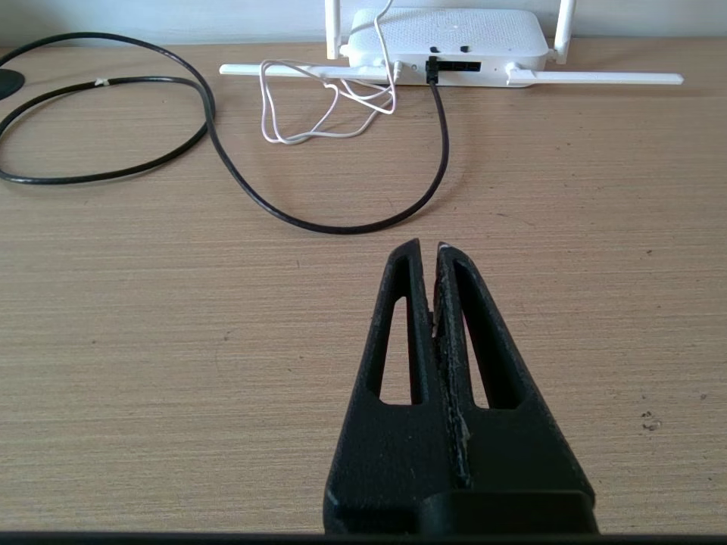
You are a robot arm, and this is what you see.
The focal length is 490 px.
Depth of point [159, 172] from the viewer? Roughly is fine. 43 cm
Does point [284, 453] sit beyond the 60 cm mark from the camera? No
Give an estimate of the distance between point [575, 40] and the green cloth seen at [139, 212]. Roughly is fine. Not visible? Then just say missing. missing
Need the closer of point [254, 297] and the white router seen at [447, 38] to the camera. Not visible? Then just say missing. Point [254, 297]
